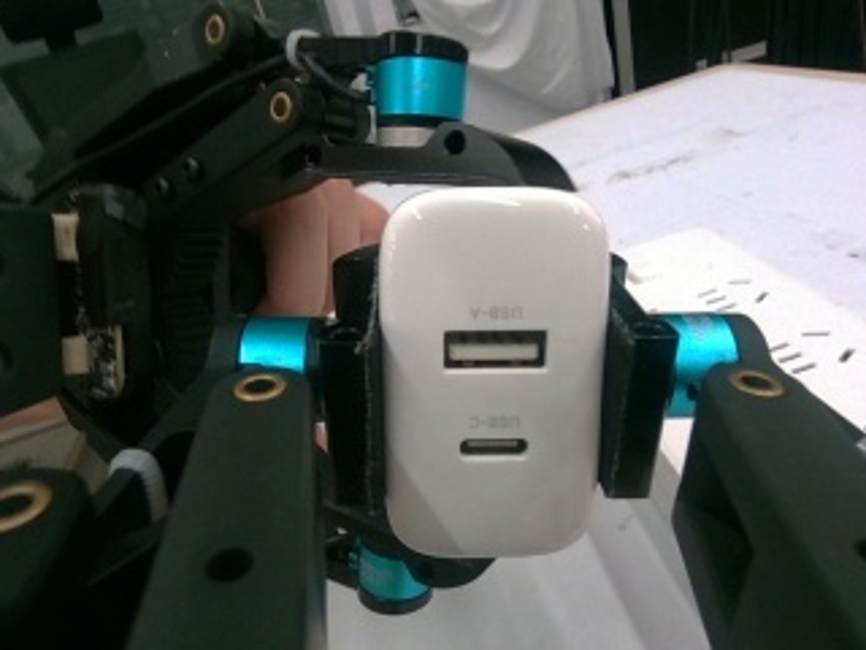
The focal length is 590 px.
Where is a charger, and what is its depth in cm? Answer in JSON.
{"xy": [493, 253], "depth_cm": 8.8}
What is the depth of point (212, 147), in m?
0.11
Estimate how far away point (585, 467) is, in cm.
9.5
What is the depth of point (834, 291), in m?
0.26
